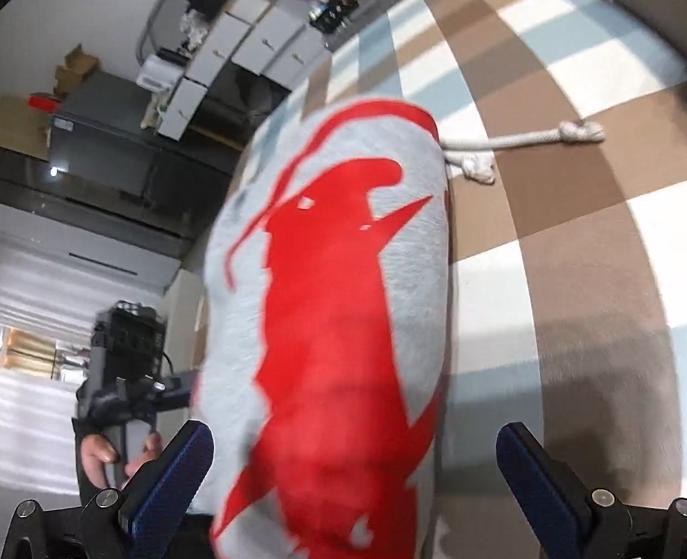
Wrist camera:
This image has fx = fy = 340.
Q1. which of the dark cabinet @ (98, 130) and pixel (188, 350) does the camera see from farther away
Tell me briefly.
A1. The dark cabinet @ (98, 130), by depth.

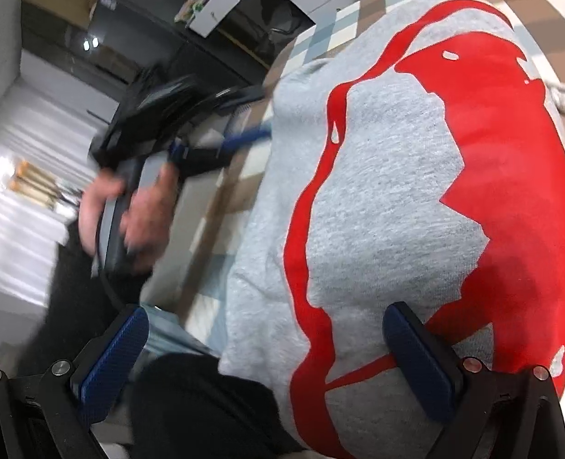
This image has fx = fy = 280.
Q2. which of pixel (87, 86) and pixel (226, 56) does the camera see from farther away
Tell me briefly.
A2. Pixel (87, 86), by depth.

